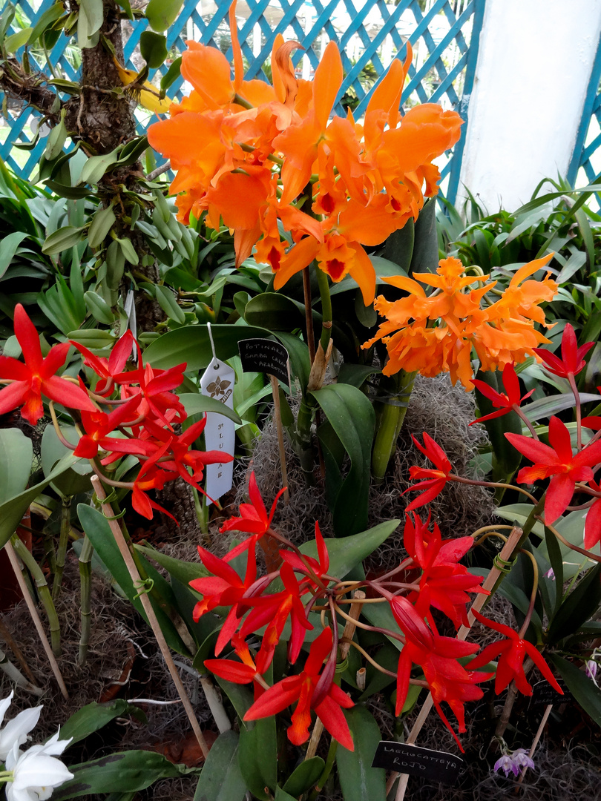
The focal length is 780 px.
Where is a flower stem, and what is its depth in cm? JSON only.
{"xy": [85, 596], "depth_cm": 86.2}
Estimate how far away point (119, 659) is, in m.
0.94
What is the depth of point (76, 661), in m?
0.92
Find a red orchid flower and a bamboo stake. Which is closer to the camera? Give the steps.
Red orchid flower: pixel (306, 699), depth ≈ 52.0 cm
Bamboo stake: pixel (149, 612), depth ≈ 67.3 cm
Compare the depths: 52.0 < 67.3
Answer: red orchid flower
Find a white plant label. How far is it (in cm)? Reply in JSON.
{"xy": [219, 427], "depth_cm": 87.4}
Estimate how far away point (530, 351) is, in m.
0.69
